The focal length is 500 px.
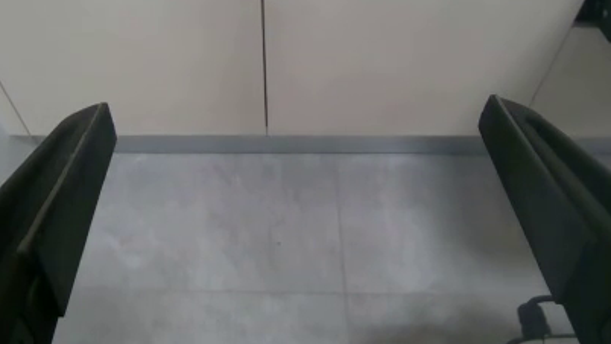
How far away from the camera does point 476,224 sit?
927 mm

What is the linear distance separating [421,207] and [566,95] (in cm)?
30.6

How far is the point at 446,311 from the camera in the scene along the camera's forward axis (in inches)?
32.70

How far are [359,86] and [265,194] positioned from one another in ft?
0.973

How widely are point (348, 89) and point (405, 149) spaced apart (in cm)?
27.7

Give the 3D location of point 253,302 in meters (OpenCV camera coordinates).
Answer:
(-0.088, 0.215, 0.828)

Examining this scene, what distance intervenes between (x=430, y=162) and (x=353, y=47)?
378 millimetres

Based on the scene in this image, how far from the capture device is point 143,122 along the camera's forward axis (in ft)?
2.718

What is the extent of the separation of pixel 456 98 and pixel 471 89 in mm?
28

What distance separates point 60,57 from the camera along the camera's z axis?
0.705 m

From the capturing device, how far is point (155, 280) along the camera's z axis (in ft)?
2.755

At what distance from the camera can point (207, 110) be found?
812mm

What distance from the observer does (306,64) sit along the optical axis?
29.22 inches

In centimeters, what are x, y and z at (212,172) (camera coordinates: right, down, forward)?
(-18.8, 0.1, 98.1)

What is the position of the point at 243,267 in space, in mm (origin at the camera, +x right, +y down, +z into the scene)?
(-108, 165, 863)

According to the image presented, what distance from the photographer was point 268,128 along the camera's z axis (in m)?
0.858

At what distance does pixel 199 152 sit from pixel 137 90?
0.260 m

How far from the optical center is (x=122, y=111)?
80.0 cm
